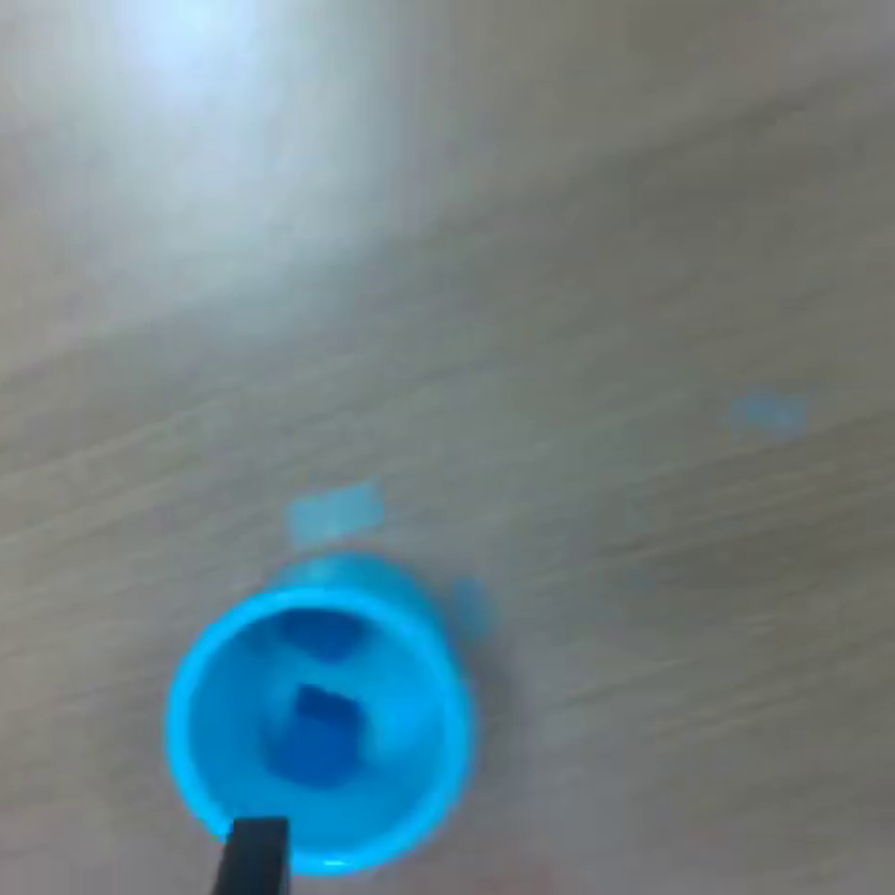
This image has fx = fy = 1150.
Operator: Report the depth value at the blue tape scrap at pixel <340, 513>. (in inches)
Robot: I'd say 17.0 inches.
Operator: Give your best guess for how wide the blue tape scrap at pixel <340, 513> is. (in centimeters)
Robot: Roughly 1.9 centimeters.
